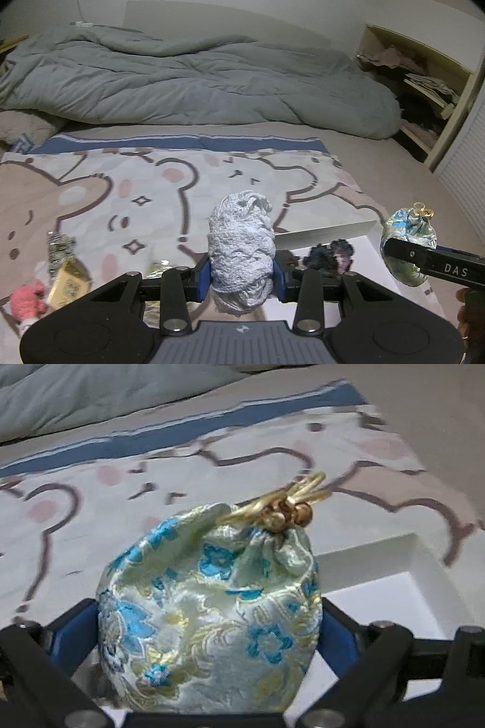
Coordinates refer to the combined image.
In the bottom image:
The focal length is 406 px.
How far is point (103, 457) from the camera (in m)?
0.59
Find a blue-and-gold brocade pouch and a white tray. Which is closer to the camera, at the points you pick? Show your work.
Blue-and-gold brocade pouch: pixel (211, 616), depth ≈ 11.2 cm
White tray: pixel (411, 567), depth ≈ 33.9 cm
Comparison: 11.2 < 33.9
Answer: blue-and-gold brocade pouch
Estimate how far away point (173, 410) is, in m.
0.70
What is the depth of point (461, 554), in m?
0.33
